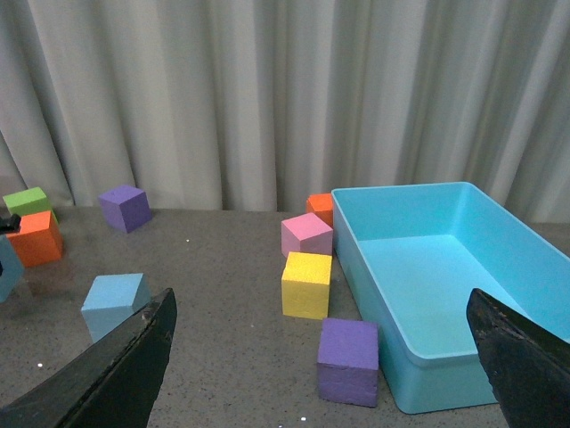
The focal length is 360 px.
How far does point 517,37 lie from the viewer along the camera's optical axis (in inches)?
22.37

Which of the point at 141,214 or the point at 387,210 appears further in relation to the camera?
the point at 141,214

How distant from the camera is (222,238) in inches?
24.64

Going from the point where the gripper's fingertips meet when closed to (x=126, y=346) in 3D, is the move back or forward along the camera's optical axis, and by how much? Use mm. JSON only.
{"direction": "back", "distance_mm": 26}

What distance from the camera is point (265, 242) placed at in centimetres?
61.5

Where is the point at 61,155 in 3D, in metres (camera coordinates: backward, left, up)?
(-0.689, 0.440, 0.123)

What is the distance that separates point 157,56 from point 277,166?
28.0cm

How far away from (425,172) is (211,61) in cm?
45.4

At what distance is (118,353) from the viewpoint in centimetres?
7.2

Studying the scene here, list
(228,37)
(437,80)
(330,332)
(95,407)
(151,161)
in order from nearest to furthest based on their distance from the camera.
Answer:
(95,407) < (330,332) < (228,37) < (437,80) < (151,161)

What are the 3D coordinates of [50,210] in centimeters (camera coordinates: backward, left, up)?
(-64.7, 43.2, 1.4)

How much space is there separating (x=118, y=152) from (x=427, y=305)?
587 mm

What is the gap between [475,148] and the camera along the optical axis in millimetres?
647

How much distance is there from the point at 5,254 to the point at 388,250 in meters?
0.54

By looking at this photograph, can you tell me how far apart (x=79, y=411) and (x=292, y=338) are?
1.292 ft

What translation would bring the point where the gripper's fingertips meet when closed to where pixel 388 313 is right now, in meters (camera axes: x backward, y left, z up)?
(-0.241, -0.092, -0.069)

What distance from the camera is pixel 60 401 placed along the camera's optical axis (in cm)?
6.0

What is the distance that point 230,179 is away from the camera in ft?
2.33

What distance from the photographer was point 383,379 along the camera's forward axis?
384mm

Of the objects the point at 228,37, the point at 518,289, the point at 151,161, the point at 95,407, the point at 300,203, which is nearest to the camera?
the point at 95,407

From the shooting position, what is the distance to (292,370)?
39.5 cm

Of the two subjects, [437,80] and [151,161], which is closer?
[437,80]

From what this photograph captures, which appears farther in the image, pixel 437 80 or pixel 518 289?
pixel 437 80

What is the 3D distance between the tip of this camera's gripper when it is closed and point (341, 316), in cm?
38.5

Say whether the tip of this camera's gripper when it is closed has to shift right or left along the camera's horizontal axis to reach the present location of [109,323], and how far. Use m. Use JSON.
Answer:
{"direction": "left", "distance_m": 0.211}

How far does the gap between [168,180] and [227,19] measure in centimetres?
31.2

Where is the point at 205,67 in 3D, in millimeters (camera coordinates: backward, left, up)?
(-592, 134, 253)
